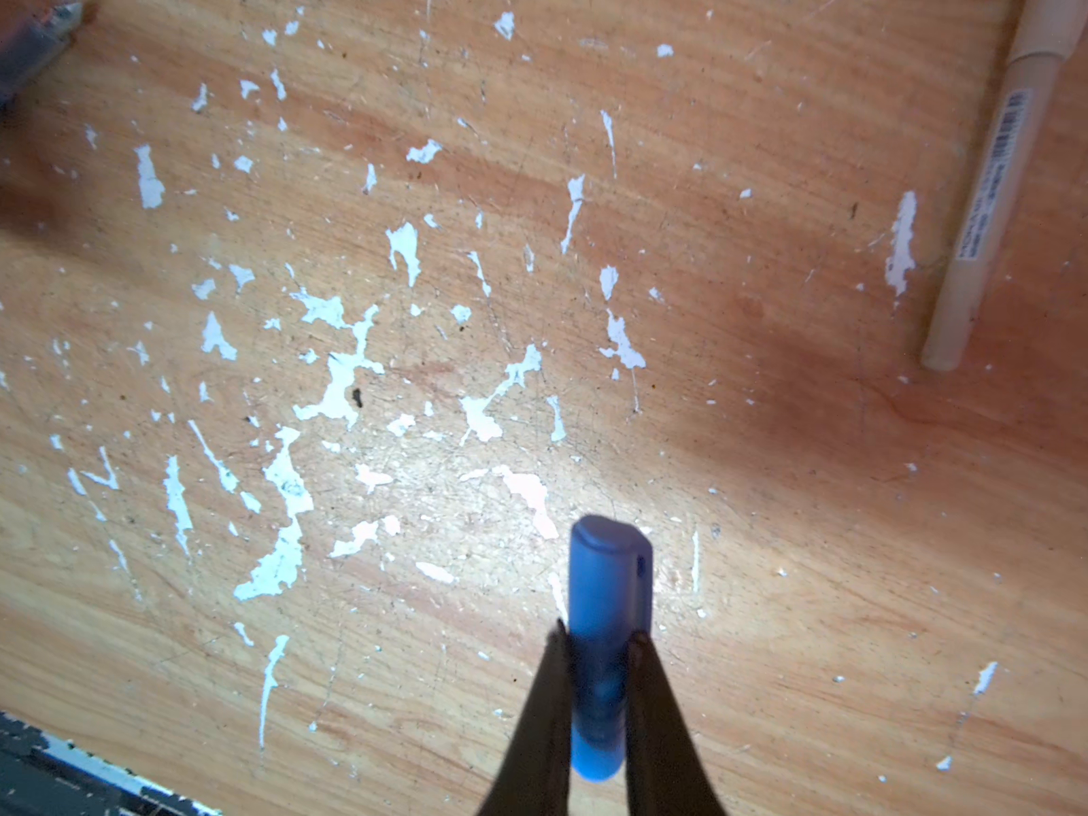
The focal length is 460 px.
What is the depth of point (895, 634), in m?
0.156
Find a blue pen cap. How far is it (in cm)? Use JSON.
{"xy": [608, 545], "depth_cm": 8.0}
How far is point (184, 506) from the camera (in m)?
0.178
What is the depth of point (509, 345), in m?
0.156
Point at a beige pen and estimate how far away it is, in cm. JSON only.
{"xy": [970, 262], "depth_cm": 13.1}
